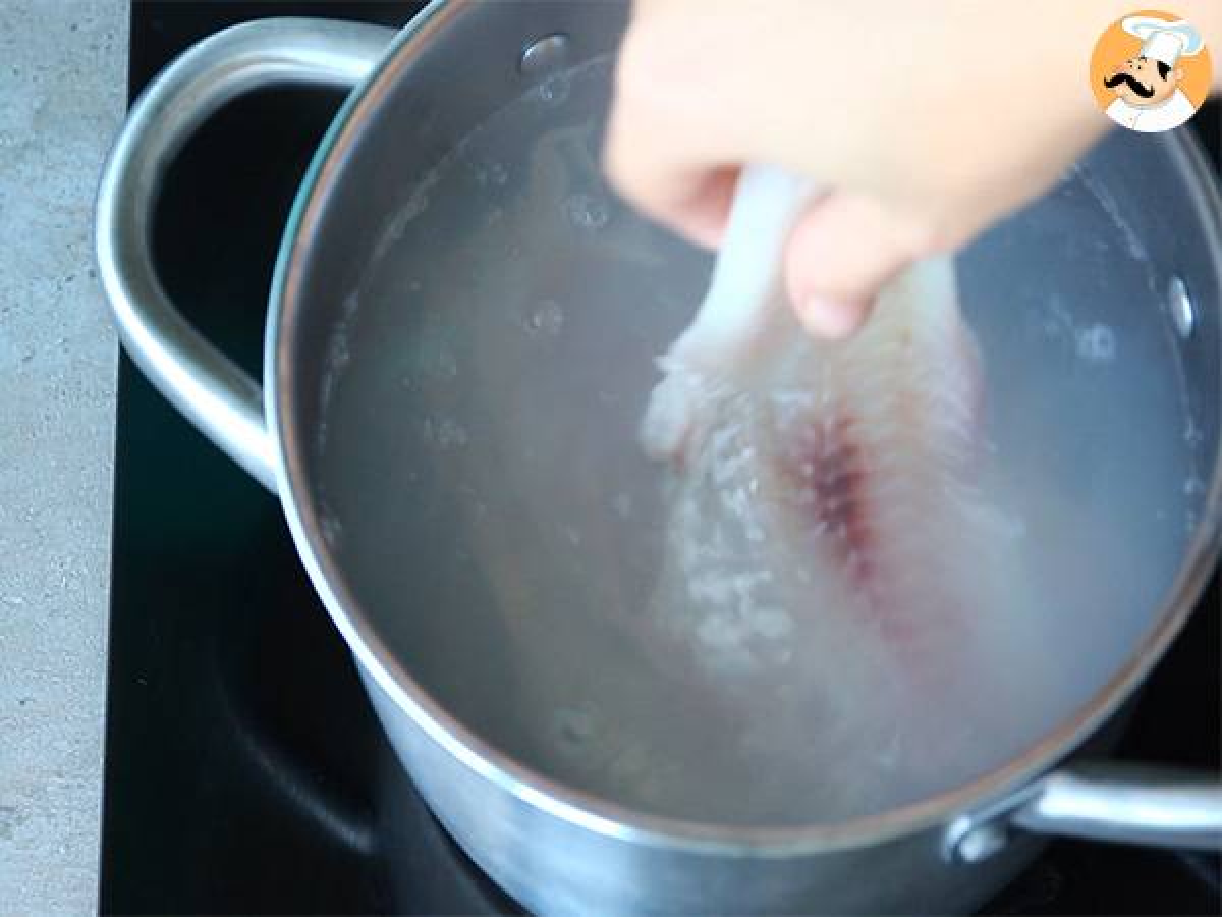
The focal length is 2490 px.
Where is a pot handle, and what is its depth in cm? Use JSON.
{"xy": [141, 190], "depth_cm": 57.9}
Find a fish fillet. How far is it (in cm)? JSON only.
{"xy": [834, 510], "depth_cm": 62.5}
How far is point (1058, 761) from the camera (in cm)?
52.5
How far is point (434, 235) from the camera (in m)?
0.657
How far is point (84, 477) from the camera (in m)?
0.707
